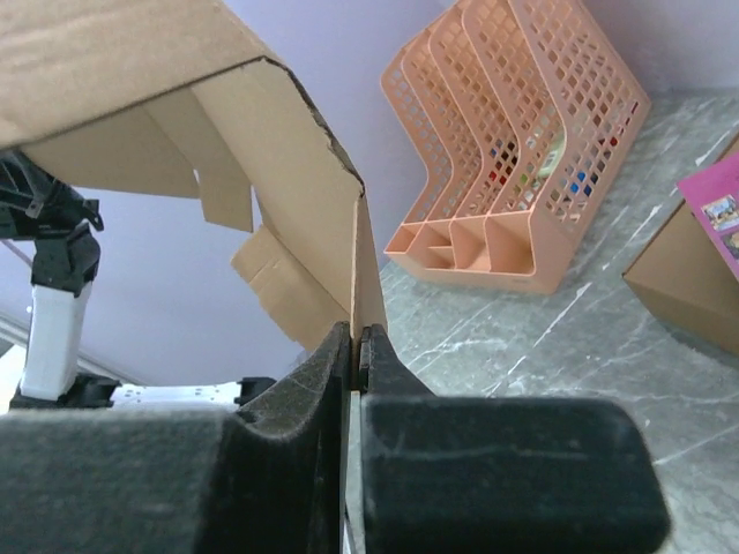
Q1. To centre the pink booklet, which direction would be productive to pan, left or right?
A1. right

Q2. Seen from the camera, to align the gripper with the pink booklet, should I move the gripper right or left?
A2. right

